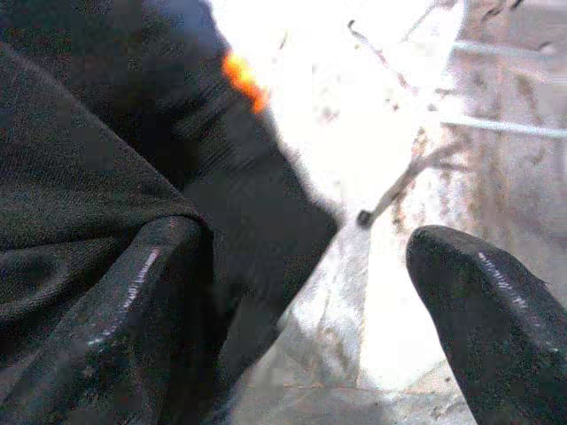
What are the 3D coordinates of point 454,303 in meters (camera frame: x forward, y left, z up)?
(0.080, -0.037, -0.020)

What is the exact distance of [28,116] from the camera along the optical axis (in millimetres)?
81

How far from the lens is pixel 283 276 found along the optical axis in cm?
9.4

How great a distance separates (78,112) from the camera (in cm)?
8.5

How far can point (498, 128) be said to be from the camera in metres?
0.879

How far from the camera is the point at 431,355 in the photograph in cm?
67.3

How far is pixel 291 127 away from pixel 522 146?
1.848 feet

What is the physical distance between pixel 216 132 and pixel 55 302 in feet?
0.201

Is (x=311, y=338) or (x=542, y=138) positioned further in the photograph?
(x=542, y=138)

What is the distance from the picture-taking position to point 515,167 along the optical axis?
0.849m

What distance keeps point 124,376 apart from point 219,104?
7.9 centimetres

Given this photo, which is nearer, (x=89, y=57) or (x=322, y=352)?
(x=89, y=57)

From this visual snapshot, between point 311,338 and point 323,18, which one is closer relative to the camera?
point 311,338

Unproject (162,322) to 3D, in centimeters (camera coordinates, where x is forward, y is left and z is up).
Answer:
(7.1, 2.4, -2.1)

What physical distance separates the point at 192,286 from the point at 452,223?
789 mm

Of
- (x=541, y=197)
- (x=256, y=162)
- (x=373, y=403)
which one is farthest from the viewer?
(x=541, y=197)

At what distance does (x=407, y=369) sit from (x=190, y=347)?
26.34 inches

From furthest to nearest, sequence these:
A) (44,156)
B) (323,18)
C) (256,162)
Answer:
(323,18) → (256,162) → (44,156)

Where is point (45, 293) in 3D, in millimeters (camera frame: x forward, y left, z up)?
(81, 54, -18)

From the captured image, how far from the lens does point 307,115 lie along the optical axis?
0.854 m

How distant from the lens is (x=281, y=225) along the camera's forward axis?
0.098 m

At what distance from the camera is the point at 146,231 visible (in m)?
0.081

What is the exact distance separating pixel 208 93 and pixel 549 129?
41.27 inches
